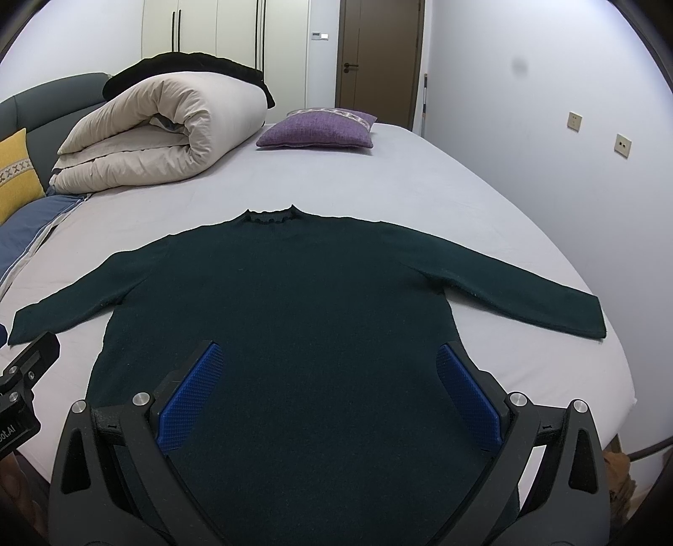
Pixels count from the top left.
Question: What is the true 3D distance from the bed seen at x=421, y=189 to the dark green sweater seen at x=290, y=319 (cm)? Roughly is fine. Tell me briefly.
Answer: That's roughly 49 centimetres.

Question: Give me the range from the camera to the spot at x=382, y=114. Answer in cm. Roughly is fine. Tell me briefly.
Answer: Maybe 240 centimetres.

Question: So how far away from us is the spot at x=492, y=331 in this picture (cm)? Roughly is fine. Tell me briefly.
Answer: I'd estimate 29 centimetres.

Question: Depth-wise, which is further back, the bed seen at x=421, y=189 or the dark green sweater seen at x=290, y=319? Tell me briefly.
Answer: The bed lies farther out.

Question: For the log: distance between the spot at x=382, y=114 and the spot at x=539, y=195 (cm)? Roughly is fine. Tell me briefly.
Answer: It comes to 193 centimetres.

